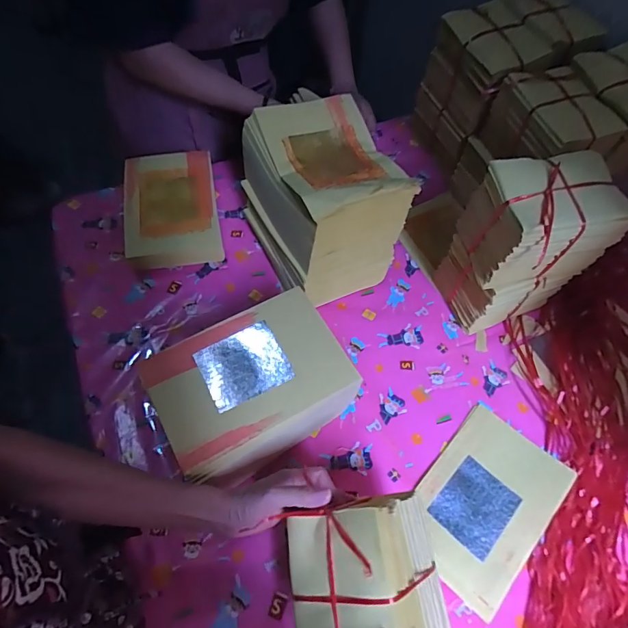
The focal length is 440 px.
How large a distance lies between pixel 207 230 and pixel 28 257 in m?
1.573

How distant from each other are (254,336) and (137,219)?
33.9 cm

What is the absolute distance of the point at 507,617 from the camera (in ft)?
1.798

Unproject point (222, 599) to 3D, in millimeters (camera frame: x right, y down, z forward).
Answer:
(-113, 353, 541)

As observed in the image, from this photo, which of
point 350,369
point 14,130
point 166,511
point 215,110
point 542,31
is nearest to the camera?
point 166,511

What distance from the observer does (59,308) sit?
6.703ft

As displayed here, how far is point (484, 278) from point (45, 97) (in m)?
1.548

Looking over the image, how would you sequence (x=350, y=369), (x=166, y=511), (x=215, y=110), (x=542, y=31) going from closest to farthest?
(x=166, y=511)
(x=350, y=369)
(x=542, y=31)
(x=215, y=110)

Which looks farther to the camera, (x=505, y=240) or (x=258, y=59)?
(x=258, y=59)

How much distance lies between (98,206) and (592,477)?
93.0cm

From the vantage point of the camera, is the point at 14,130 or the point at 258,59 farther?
the point at 14,130

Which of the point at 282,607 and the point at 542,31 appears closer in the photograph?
the point at 282,607

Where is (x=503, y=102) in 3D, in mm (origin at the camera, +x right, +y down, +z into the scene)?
(305, -339, 703)

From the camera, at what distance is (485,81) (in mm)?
687

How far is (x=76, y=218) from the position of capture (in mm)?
791

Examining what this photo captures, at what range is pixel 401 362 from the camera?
2.328 ft

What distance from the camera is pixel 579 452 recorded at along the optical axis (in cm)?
63.8

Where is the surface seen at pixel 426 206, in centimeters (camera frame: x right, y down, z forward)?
(22.0, -21.1, 85.7)

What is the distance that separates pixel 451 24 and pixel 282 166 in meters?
0.379

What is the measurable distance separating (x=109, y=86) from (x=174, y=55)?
0.707 m

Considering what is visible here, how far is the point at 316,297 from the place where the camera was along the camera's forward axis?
2.287 ft

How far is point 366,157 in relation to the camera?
2.080 ft

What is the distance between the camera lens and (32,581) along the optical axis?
0.833 feet
